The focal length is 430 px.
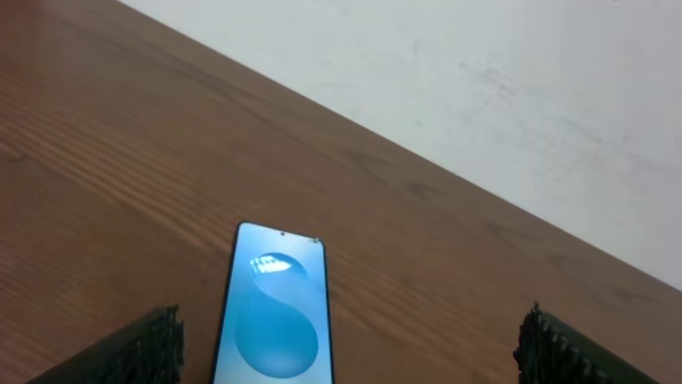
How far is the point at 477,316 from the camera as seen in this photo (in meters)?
0.390

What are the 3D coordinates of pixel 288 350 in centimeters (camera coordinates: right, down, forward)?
(-3.3, 10.1, 27.4)

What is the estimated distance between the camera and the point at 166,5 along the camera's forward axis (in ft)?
1.980

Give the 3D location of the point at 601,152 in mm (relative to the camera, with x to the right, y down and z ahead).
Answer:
(360, -54, 571)

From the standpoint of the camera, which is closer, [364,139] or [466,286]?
[466,286]

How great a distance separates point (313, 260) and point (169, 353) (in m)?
0.254

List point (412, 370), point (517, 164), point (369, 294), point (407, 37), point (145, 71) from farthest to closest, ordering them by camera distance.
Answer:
point (517, 164)
point (407, 37)
point (145, 71)
point (369, 294)
point (412, 370)

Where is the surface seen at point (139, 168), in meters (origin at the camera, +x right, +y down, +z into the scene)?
(-0.169, -0.020, 0.361)

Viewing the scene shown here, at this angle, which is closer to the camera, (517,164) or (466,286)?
(466,286)

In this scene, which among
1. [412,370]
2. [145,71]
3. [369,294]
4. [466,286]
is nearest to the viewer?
[412,370]

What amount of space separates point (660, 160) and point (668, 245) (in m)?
0.146

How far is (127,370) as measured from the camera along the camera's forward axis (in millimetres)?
77

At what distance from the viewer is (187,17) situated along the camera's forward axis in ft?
1.984

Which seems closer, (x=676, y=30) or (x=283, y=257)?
(x=283, y=257)

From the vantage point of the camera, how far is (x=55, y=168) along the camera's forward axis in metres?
0.324

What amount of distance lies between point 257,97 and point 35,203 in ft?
1.020

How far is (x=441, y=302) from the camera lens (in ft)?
1.267

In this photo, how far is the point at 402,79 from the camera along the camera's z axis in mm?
581

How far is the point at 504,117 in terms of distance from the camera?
0.576 metres

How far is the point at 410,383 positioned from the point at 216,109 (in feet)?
1.160

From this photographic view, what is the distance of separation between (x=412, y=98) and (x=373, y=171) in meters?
0.136

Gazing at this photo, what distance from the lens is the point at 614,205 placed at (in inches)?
23.76

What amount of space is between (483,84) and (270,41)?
0.300m
